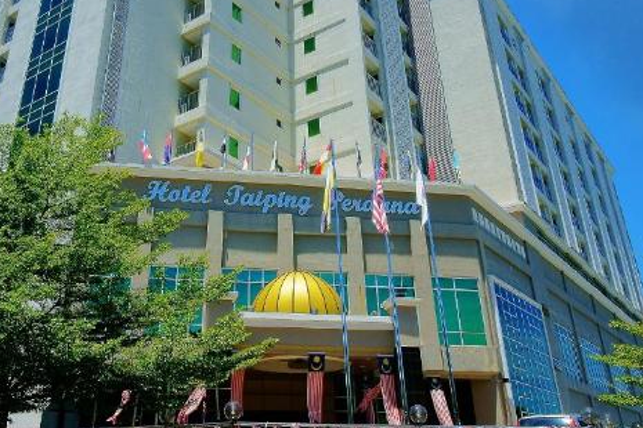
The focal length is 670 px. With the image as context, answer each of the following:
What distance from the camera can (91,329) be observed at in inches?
569

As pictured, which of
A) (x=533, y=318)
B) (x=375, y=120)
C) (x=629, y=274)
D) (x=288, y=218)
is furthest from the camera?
(x=629, y=274)

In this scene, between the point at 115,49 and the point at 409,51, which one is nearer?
the point at 115,49

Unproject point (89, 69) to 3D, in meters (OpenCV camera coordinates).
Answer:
(-13.78, -8.57, 37.93)

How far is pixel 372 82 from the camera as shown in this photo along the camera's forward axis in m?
48.4

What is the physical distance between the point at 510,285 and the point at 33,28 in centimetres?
3436

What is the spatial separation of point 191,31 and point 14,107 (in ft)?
42.1

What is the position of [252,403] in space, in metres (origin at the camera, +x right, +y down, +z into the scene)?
(-3.16, 8.24, 30.74)

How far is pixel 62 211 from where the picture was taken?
15.1 meters

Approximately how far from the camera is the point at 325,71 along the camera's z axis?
1916 inches

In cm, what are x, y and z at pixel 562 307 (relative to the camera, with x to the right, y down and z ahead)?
(1463, 547, 4412)

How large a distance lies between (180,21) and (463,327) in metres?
27.3

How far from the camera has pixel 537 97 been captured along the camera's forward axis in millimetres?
60554

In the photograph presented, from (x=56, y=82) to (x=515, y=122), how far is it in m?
32.4

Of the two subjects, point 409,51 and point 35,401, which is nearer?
point 35,401

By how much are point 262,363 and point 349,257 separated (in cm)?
674

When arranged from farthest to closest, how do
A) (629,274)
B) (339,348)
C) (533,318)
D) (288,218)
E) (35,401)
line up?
(629,274)
(533,318)
(288,218)
(339,348)
(35,401)

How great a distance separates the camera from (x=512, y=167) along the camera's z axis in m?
47.1

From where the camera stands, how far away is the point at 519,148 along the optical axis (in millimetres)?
49312

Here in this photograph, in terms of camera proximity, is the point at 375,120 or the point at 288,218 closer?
the point at 288,218

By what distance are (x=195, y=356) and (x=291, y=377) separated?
56.5ft

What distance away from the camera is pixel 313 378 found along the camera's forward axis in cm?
2678

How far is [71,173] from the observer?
15.1 metres
